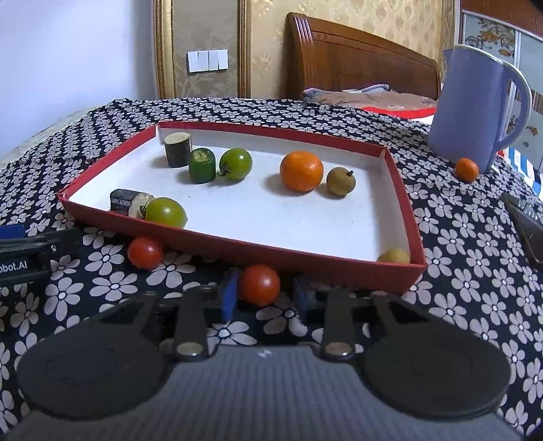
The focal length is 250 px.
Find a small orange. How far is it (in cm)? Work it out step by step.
Location: (302, 170)
Endpoints: (279, 171), (323, 171)
Span in the image = 323 − 279 = 44 px
Actual span ≈ 4.3 cm
Depth = focal length × actual span / span in the image = 250 × 4.3 / 44 = 24.4 cm
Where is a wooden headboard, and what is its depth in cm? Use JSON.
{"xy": [331, 55], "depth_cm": 110.3}
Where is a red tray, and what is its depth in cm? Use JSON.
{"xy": [326, 237], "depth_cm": 20.3}
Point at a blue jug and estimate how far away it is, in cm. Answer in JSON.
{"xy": [468, 123], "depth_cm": 32.0}
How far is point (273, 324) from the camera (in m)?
0.143
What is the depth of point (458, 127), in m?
0.339
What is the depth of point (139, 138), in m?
0.301
